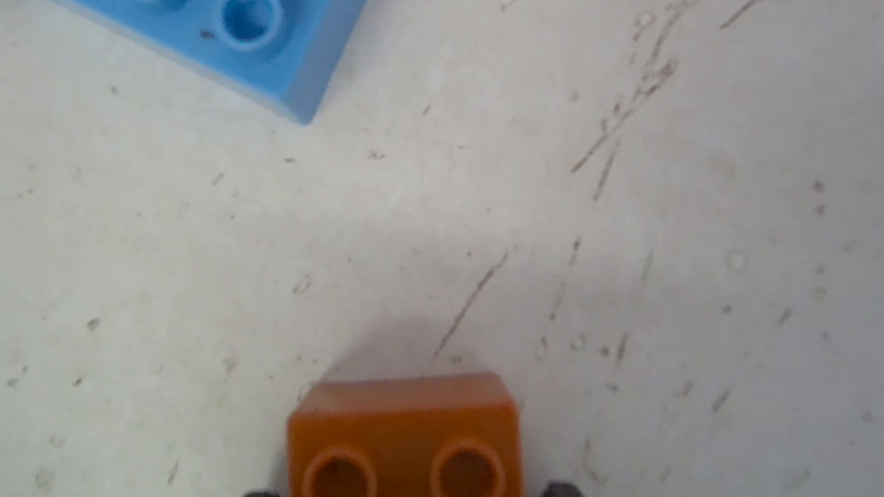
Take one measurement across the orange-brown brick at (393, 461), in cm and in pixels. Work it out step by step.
Actual span ≈ 3.2 cm
Edge pixels: (288, 467), (519, 454)
Span in pixels = √((519 - 288)² + (467 - 454)²) = 231 px
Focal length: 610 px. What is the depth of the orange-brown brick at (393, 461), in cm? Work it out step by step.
Distance = focal length · actual span / span in pixels = 610 · 3.2 / 231 = 8.5 cm
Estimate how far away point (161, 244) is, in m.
0.104
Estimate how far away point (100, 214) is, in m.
0.105
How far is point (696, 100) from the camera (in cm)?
10.4
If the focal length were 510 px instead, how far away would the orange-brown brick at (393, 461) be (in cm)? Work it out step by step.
Distance = focal length · actual span / span in pixels = 510 · 3.2 / 231 = 7.1 cm
